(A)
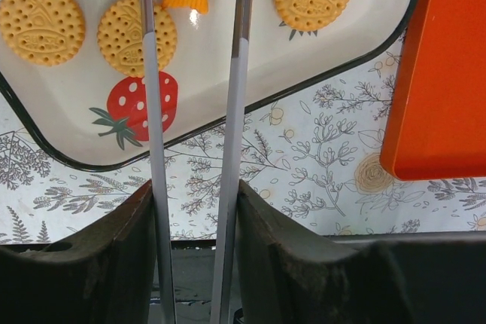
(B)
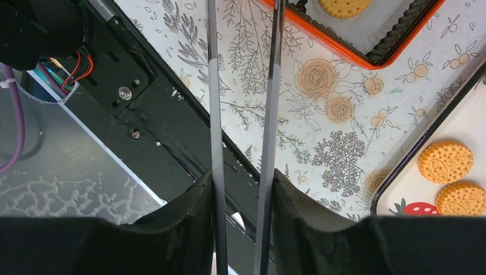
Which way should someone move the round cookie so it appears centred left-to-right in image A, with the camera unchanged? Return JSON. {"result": "right"}
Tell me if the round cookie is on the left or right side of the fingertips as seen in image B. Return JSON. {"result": "right"}
